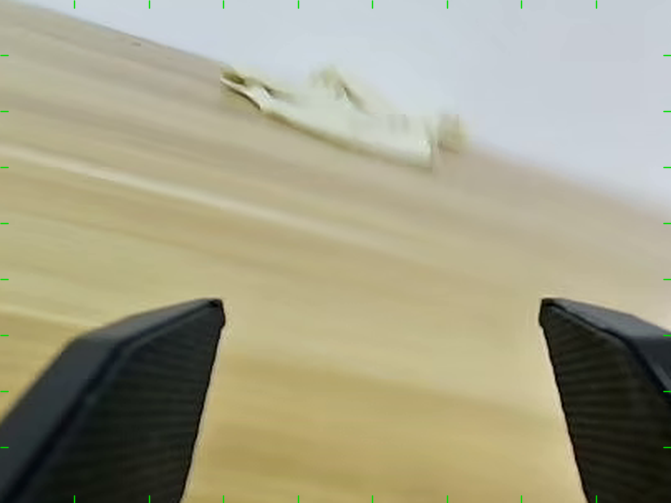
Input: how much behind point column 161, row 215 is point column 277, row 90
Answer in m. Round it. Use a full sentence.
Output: In this image, point column 277, row 90 is behind point column 161, row 215 by roughly 0.29 meters.
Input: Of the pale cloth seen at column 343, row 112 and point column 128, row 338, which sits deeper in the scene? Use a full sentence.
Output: In this photo, of the pale cloth seen at column 343, row 112 and point column 128, row 338, the more distant one is the pale cloth seen at column 343, row 112.
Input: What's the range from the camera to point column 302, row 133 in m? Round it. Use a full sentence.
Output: From where the picture was taken, point column 302, row 133 is about 0.49 meters away.
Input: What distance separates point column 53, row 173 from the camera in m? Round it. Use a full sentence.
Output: Seen from the camera, point column 53, row 173 lies at a depth of 0.25 meters.
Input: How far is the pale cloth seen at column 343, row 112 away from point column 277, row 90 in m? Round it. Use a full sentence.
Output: The pale cloth seen at column 343, row 112 and point column 277, row 90 are 0.07 meters apart.
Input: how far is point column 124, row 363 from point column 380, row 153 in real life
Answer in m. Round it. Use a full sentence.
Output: Measured point to point, point column 380, row 153 and point column 124, row 363 are 0.47 meters apart.
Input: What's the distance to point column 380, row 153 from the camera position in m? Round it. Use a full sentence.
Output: Relative to the camera, point column 380, row 153 sits at a depth of 0.52 meters.
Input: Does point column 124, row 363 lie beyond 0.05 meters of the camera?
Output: yep
